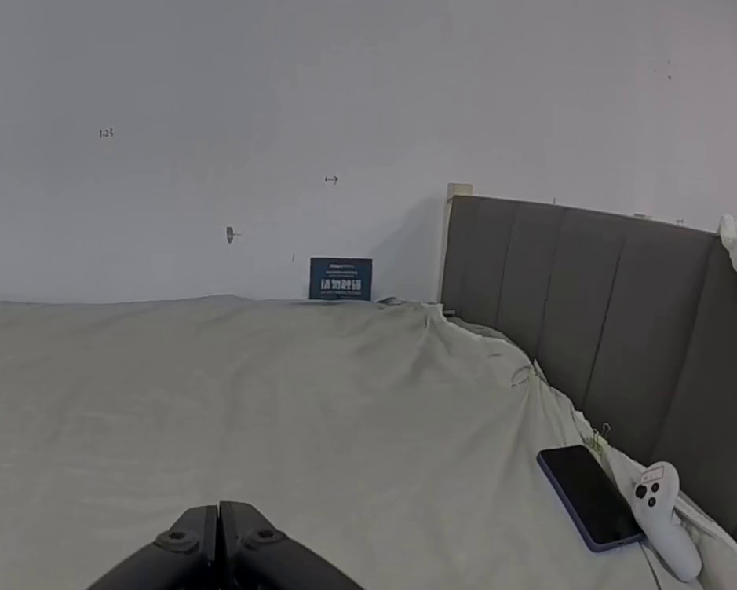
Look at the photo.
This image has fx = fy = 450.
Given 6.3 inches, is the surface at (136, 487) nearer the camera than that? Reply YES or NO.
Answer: NO
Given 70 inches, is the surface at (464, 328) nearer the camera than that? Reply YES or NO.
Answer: YES
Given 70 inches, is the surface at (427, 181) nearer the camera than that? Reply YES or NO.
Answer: YES
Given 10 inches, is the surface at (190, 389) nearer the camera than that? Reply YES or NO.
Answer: NO
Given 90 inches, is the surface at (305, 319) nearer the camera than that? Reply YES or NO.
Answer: YES
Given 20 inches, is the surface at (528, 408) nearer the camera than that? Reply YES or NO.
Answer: NO
